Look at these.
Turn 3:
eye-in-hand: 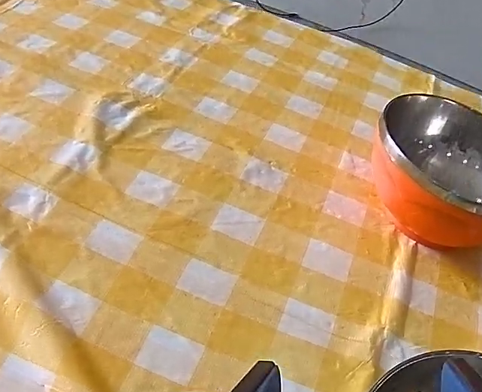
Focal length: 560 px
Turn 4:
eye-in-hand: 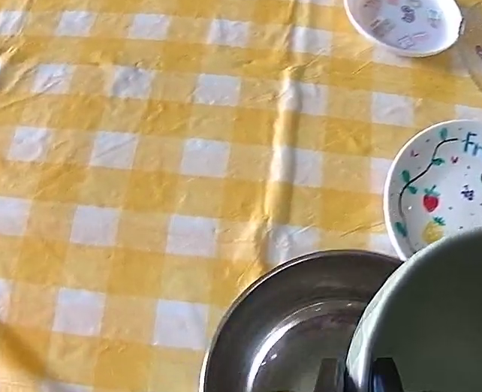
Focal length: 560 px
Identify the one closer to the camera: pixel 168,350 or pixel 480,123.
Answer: Pixel 168,350.
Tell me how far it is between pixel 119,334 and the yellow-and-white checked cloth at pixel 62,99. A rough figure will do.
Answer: Around 18 cm.
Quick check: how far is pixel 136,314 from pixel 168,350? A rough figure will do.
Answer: Around 3 cm.
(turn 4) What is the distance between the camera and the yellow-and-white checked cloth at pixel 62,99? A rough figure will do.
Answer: Around 39 cm.
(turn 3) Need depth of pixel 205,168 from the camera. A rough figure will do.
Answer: Around 41 cm.
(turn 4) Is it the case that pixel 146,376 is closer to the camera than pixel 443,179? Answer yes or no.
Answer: Yes.
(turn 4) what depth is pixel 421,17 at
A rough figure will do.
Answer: Around 43 cm.
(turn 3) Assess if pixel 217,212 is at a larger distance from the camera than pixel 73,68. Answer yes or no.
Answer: No.
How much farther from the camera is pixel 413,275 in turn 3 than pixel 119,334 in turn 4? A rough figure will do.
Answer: 5 cm.
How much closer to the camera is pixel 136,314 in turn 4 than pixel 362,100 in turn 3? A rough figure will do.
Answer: 21 cm.
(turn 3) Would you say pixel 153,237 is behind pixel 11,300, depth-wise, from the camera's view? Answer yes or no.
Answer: Yes.
